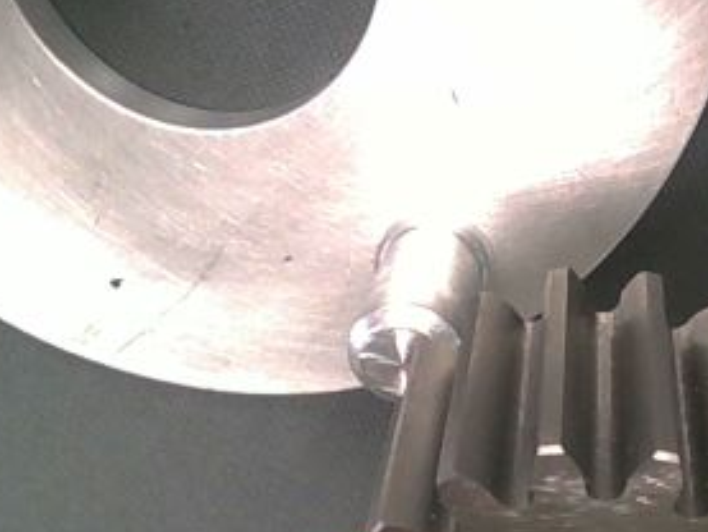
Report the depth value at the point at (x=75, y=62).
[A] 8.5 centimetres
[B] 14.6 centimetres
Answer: B
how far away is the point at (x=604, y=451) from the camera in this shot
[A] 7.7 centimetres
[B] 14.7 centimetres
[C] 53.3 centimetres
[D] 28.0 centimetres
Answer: A
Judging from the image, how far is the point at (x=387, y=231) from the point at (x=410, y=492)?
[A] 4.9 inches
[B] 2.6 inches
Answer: B
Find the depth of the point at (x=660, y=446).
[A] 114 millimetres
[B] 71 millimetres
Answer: B
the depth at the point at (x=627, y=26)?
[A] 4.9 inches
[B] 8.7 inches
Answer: A
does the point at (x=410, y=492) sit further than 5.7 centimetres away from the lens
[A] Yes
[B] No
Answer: A
